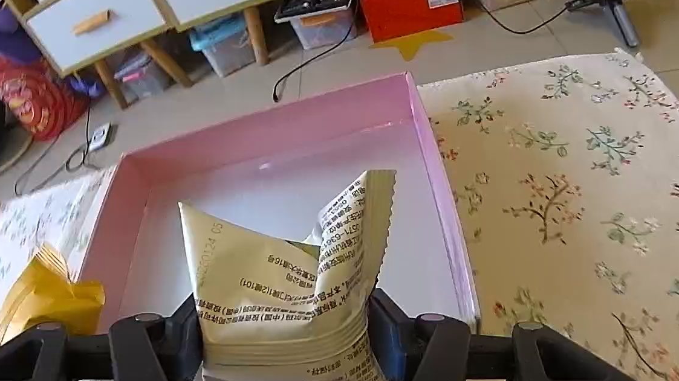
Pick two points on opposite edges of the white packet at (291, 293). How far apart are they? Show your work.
Physical size ≈ 4.7 cm
Edge pixels: (196, 306), (375, 283)
Apparent size = √((375 - 196)² + (306 - 283)²) = 180 px
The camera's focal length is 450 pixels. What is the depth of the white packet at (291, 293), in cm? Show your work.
Distance = focal length × physical size / apparent size = 450 × 4.7 / 180 = 11.8 cm
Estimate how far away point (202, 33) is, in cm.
105.6
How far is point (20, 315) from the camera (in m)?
0.167
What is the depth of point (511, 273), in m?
0.232
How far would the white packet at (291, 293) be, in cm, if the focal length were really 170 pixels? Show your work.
Distance = focal length × physical size / apparent size = 170 × 4.7 / 180 = 4.4 cm
